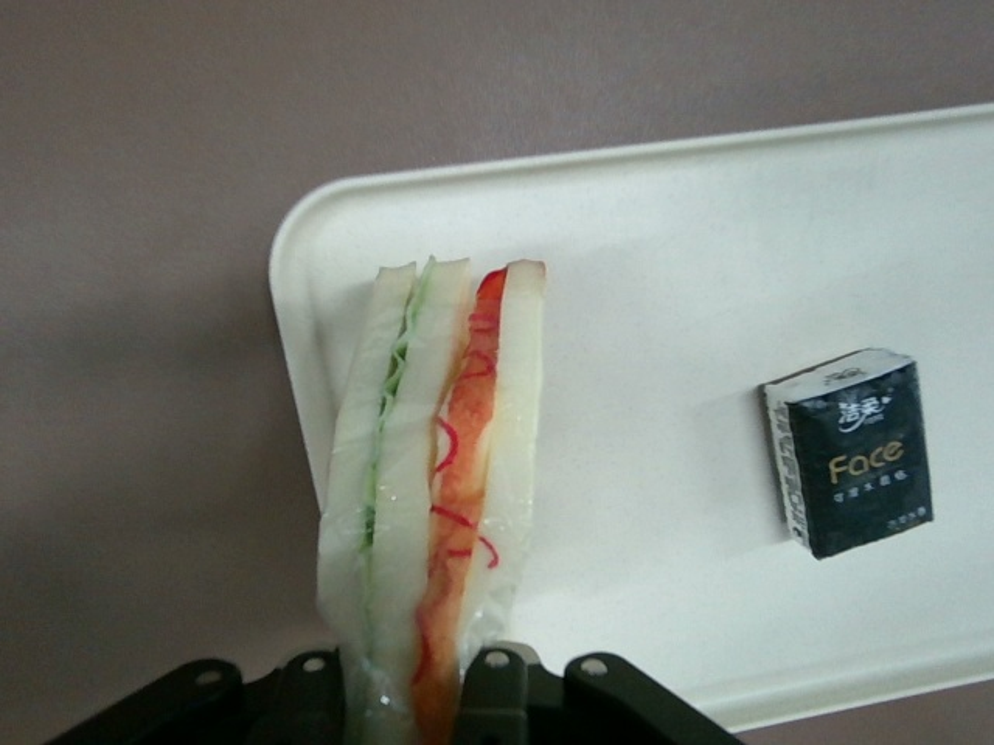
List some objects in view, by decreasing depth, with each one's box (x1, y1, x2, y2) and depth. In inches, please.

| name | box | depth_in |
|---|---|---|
| white tray | [270, 106, 994, 729] | 9.4 |
| black tissue pack | [763, 349, 933, 559] | 8.9 |

